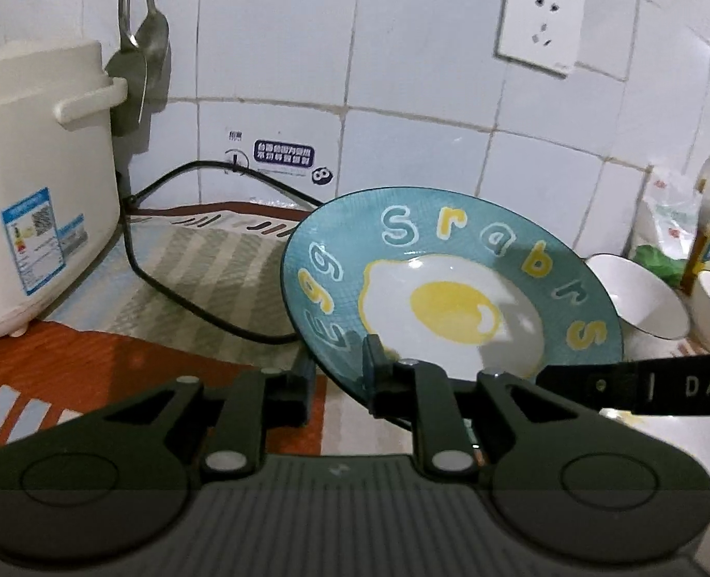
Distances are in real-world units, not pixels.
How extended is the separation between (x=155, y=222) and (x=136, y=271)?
0.090 m

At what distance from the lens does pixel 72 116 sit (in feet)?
0.665

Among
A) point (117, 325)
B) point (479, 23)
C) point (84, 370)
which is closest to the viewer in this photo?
point (84, 370)

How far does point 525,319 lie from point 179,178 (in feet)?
1.219

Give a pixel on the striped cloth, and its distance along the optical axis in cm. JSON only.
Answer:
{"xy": [209, 271], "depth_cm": 31.5}

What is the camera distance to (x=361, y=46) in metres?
0.307

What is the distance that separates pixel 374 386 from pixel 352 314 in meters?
0.093

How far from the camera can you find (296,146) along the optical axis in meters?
0.370

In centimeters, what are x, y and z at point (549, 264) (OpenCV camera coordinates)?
(13.1, -1.4, 23.7)

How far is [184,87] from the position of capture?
0.327m

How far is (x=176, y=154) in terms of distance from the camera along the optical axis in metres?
0.372

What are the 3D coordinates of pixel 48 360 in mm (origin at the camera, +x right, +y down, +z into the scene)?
(-220, 57, 211)

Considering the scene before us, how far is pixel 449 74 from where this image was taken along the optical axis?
0.321 m

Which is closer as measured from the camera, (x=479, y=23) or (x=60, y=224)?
(x=60, y=224)

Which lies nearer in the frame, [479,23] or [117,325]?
[117,325]

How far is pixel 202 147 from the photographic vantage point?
0.368 metres

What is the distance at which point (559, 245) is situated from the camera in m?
0.238

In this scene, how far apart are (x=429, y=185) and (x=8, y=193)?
1.250 feet
